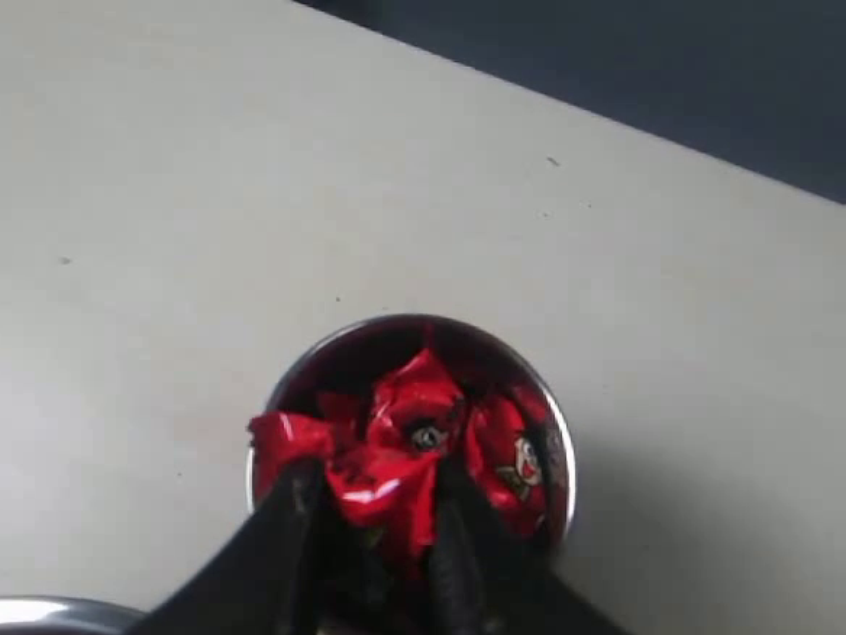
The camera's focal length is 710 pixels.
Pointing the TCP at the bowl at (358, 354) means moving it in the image up.
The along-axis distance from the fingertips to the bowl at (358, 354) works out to 3.8 cm.
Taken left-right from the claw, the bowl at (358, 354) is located 0.4 cm left.
